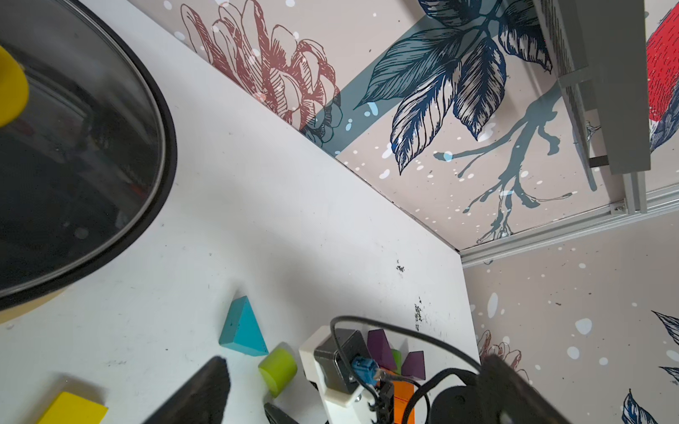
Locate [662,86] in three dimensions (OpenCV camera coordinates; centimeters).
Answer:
(51.3, -18.7, 41.8)

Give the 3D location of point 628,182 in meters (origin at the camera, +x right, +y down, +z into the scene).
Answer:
(0.570, -0.055, 0.526)

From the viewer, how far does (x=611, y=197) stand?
63.3 cm

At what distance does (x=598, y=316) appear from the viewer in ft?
1.986

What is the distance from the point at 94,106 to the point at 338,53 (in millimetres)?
306

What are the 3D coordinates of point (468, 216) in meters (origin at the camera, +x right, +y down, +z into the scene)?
(0.346, 0.011, 0.735)

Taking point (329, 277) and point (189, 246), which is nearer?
point (189, 246)

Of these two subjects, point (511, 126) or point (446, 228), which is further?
point (446, 228)

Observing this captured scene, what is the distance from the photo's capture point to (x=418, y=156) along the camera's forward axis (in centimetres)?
56.8

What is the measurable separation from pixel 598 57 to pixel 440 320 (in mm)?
526

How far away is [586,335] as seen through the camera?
607 mm

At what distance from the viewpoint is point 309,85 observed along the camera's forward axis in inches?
17.54

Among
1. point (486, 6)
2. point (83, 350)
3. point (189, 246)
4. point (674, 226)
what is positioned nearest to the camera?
point (83, 350)

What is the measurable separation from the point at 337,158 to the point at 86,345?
1.445 ft

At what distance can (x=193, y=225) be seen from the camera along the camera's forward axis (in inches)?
11.80

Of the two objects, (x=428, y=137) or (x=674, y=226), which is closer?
(x=428, y=137)

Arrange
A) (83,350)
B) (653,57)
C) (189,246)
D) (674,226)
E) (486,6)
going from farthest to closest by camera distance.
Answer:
(674,226) → (653,57) → (486,6) → (189,246) → (83,350)

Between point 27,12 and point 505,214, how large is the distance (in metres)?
0.830

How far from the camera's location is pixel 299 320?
35.4cm

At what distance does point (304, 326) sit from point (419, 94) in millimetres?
374

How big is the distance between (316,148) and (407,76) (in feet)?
0.608

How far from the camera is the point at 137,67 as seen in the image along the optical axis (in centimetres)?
18.2

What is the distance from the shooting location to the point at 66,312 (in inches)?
8.39
